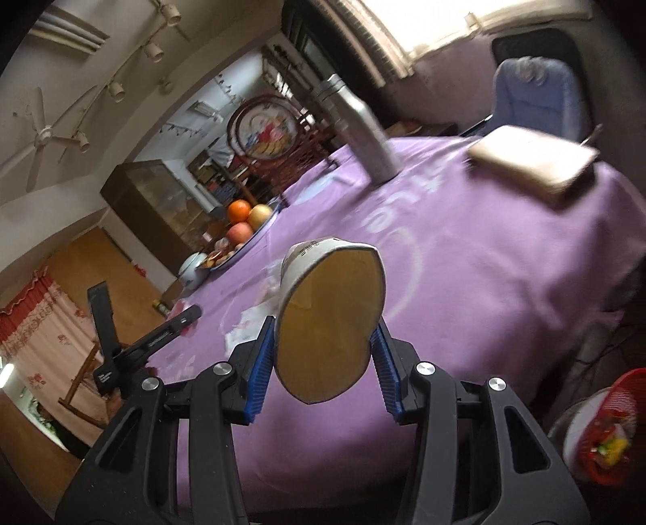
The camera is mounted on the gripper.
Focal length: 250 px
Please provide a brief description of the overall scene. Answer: A black gripper holds a cup in front of a table covered with a purple cloth, on which a metallic bottle and a bowl of fruit are placed. The view is tilted and shows a domestic room with a bright window, a blue chair, a ceiling fan and ceiling lights. A red basket is visible at the lower right.
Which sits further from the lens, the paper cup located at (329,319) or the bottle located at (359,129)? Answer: Farther: the bottle
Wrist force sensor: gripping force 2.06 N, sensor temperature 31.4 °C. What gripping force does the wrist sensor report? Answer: The wrist sensor reports a gripping force of 2.06 N.
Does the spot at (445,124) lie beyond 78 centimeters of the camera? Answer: Yes
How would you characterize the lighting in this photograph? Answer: Dim indoors, with a bright window
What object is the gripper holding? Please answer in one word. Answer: Cup
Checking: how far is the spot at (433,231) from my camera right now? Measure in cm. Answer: It's 23.9 centimeters away.
